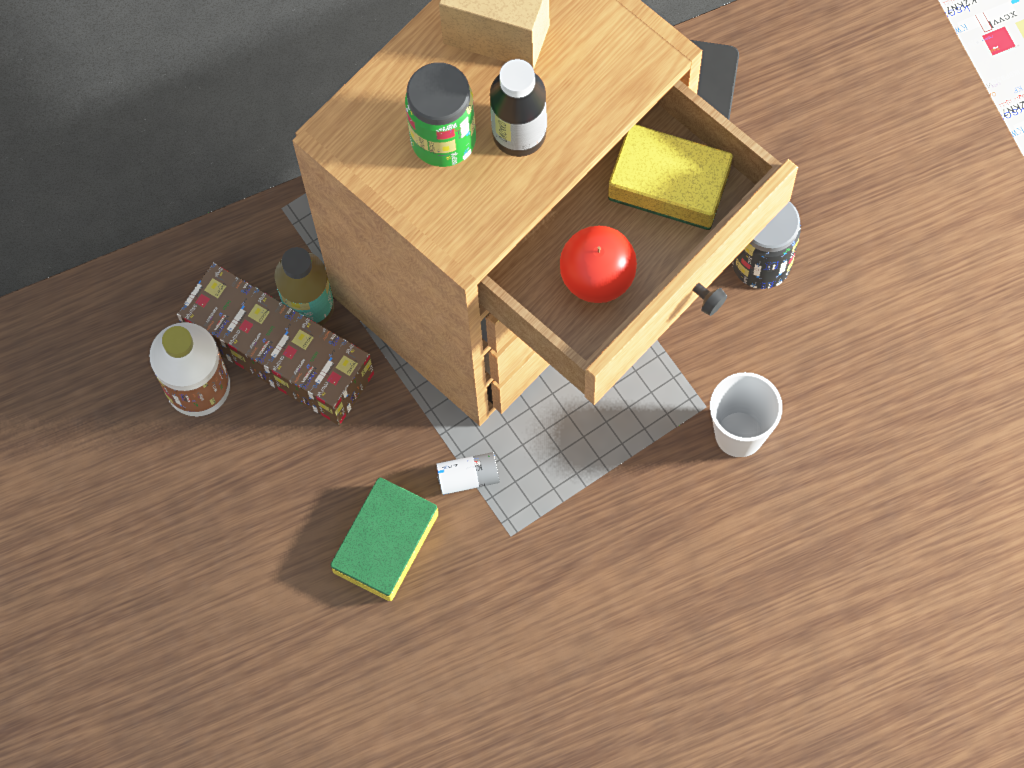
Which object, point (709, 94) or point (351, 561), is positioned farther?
point (709, 94)

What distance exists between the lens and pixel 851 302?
8.397 feet

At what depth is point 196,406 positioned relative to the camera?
2501mm

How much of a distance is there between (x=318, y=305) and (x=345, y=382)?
93 mm

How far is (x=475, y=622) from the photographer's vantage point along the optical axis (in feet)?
8.065

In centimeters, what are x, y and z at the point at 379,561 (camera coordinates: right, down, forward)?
(-13.6, 18.2, 244.9)

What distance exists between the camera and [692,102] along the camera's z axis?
2.222m

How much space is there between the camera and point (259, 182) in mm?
3399

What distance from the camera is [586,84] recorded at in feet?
7.192

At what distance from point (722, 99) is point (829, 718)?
69.0 centimetres

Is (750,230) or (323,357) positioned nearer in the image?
(750,230)

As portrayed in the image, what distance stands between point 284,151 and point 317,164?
117.6 centimetres

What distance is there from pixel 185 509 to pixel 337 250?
33.4 cm

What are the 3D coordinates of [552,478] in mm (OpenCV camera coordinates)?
(42, 99, 2504)

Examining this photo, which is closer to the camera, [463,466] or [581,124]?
[581,124]

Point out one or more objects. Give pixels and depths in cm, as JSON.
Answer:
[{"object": "jar", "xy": [770, 251], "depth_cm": 246.2}]

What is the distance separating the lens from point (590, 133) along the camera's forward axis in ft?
7.142

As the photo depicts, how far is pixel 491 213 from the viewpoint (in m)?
2.154
